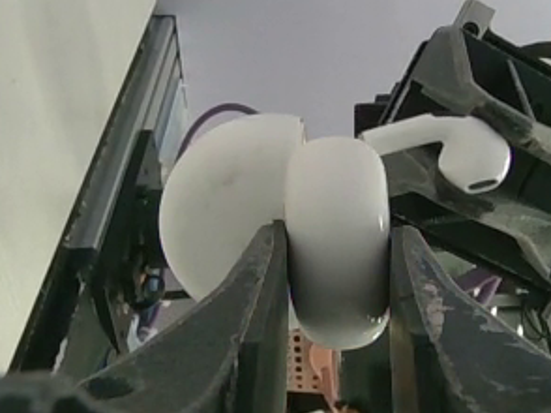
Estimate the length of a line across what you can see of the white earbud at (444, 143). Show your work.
Actual span ≈ 2.6 cm
Edge pixels: (396, 122), (507, 171)
Span in pixels = √((507 - 396)² + (171 - 122)²) = 121 px
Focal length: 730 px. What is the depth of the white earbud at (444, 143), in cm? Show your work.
Depth = focal length · actual span / span in pixels = 730 · 2.6 / 121 = 15.7 cm
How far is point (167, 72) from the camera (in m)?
0.744
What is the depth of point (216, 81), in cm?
85.8
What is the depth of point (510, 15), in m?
0.832
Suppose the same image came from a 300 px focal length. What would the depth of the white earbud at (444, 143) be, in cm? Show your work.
Depth = focal length · actual span / span in pixels = 300 · 2.6 / 121 = 6.4 cm
